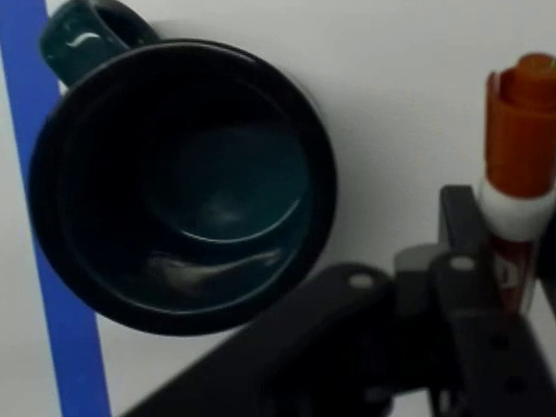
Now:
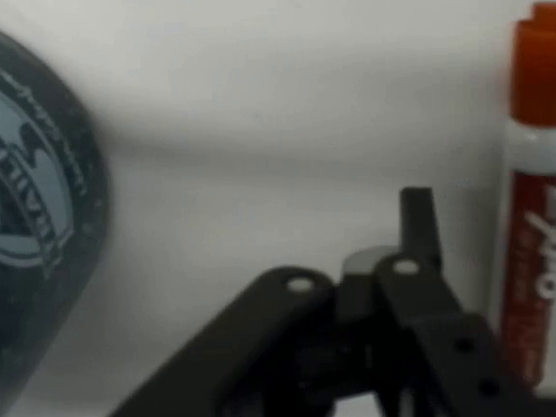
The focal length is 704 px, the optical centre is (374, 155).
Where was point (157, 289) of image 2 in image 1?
[367, 200]
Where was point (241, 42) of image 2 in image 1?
[390, 43]
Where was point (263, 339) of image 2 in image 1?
on the gripper
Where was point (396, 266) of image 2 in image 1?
on the gripper
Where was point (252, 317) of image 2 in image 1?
on the gripper
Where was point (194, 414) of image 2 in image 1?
on the gripper
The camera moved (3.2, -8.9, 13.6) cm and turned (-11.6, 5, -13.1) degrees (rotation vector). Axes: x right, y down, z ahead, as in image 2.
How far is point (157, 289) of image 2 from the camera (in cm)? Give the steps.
Same point in image 1: (367, 200)
Lens distortion: small
Corrected for the turn = (367, 200) rotated by (11.6, -5, 13.1) degrees = (312, 48)
Disparity in y = 48 - 289 = -241 px
Pixels from centre = 48 - 155 = -107 px
Depth = (focal length * move down - pixels from centre * move ahead) / disparity = (704 * (-8.9) - (-107) * 13.6) / (-241) = (-6265.6 - (-1455.2)) / (-241) = -4810.4 / (-241) = 20.0 cm
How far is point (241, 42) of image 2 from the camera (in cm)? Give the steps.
Same point in image 1: (390, 43)
Lens distortion: small
Corrected for the turn = (390, 43) rotated by (11.6, -5, 13.1) degrees = (371, -109)
Disparity in y = -109 - 42 = -151 px
Pixels from centre = -109 - 155 = -264 px
Depth = (focal length * move down - pixels from centre * move ahead) / disparity = (704 * (-8.9) - (-264) * 13.6) / (-151) = (-6265.6 - (-3590.4)) / (-151) = -2675.2 / (-151) = 17.7 cm
